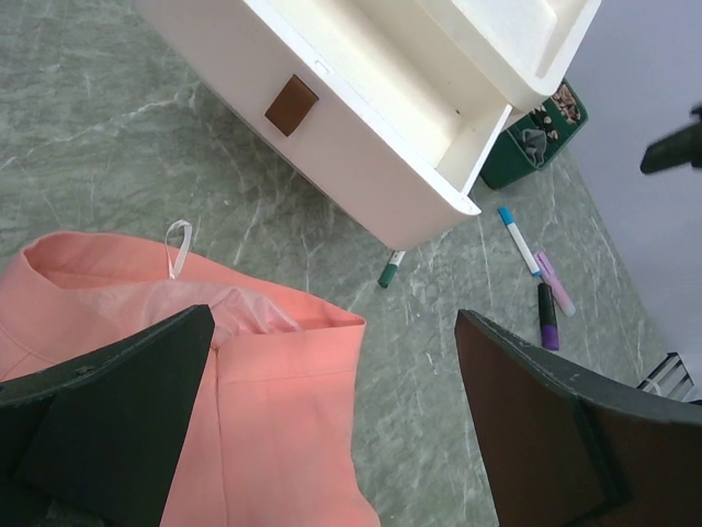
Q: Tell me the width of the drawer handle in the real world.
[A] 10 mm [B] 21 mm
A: B
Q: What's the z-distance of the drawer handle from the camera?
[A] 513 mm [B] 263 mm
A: B
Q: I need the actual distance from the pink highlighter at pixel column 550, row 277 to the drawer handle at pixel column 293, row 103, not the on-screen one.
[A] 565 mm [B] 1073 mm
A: A
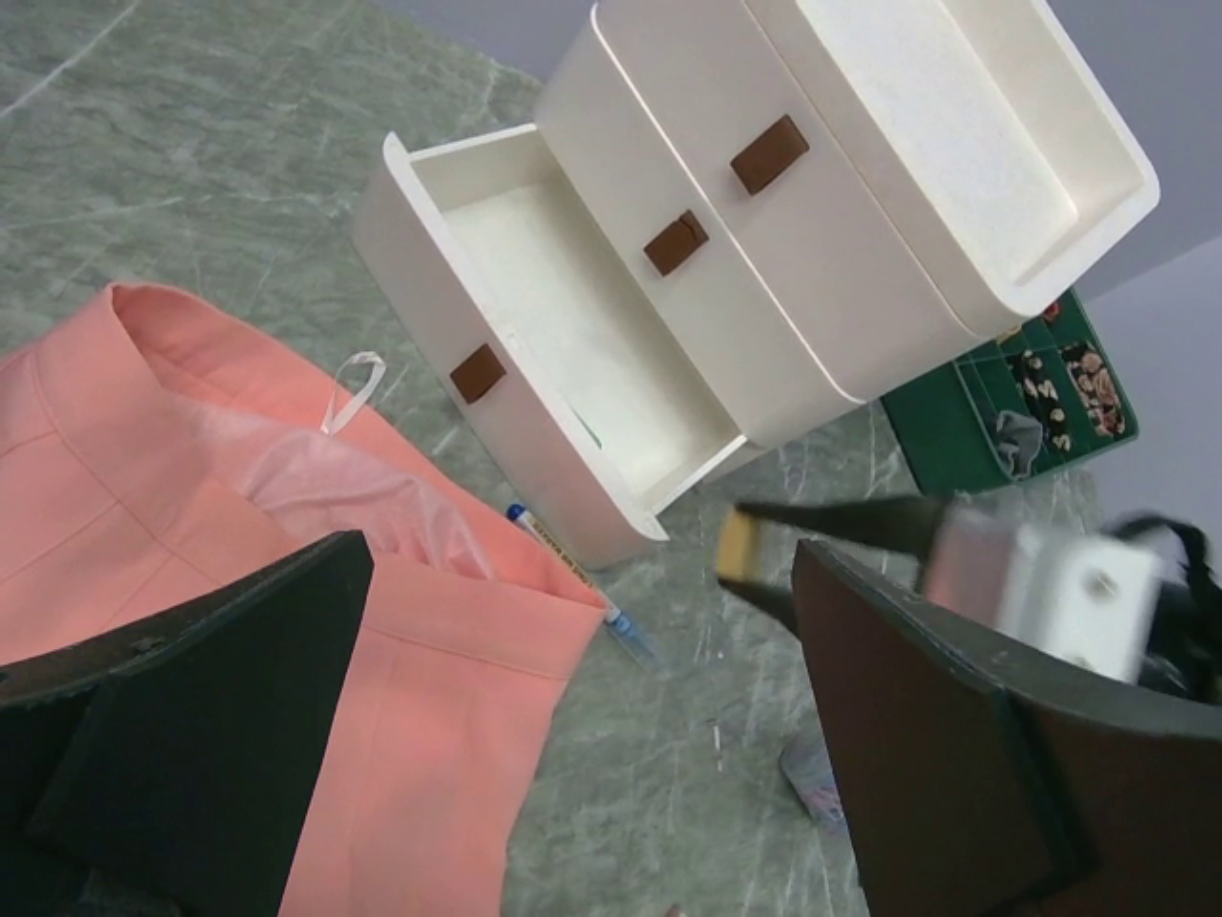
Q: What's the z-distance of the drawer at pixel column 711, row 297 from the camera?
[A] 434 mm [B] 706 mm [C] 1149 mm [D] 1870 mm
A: A
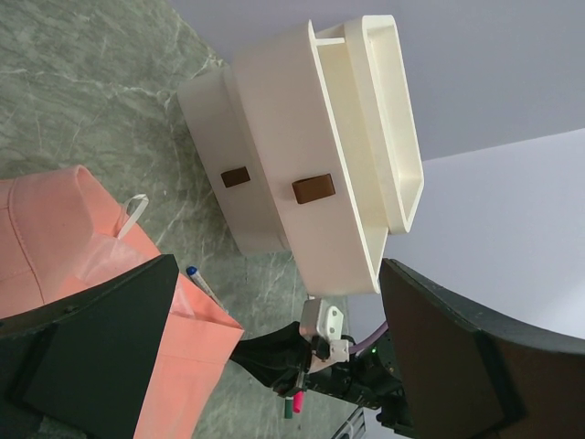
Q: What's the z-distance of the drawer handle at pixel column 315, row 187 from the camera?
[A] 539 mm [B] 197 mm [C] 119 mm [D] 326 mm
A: D
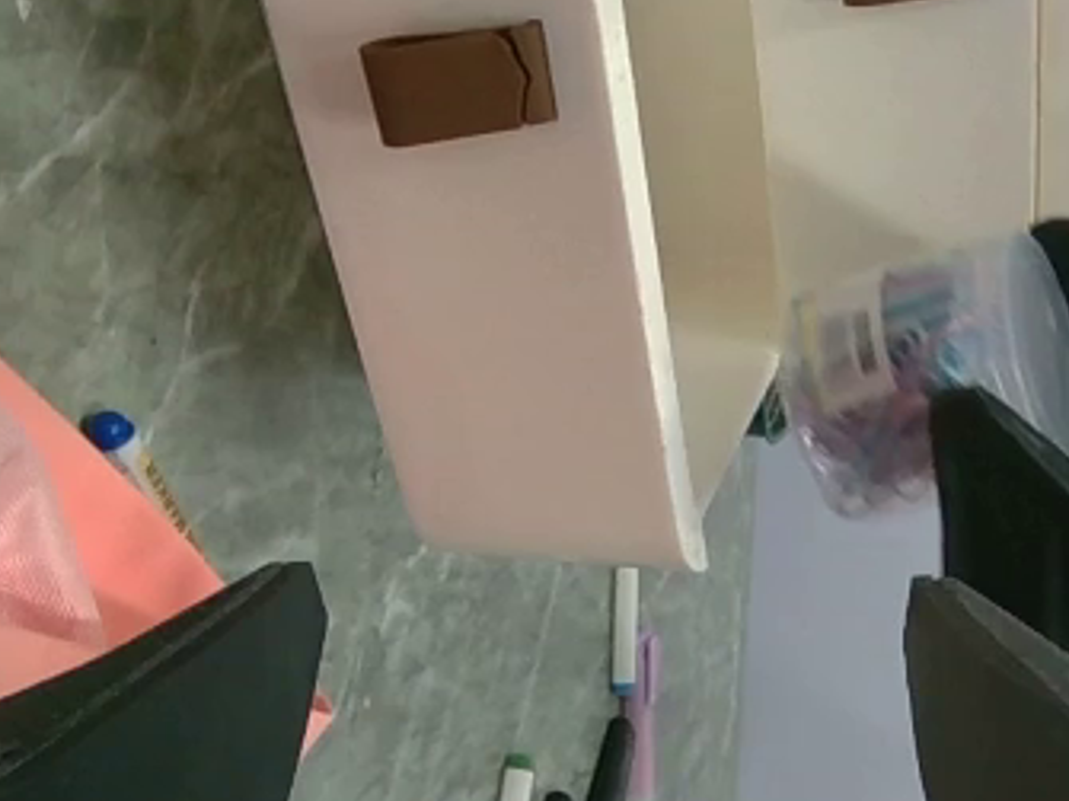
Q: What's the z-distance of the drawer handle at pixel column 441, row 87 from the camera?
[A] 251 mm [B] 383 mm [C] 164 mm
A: A
